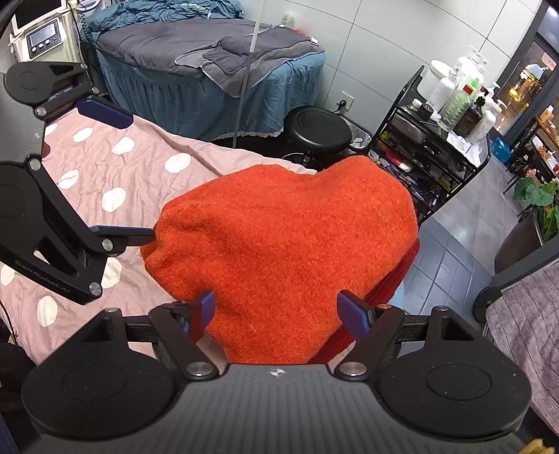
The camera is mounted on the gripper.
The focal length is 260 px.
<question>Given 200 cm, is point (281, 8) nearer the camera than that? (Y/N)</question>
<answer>Y.</answer>
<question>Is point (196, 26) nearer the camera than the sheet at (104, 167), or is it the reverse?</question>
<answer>The sheet at (104, 167).</answer>
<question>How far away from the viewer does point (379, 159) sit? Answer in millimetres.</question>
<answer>826 mm.</answer>
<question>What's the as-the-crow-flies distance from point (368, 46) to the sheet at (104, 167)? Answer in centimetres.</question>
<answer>123.8 cm.</answer>
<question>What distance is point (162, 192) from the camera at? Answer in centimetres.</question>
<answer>52.7 cm.</answer>
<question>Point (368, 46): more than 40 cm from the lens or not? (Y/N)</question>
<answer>Y.</answer>
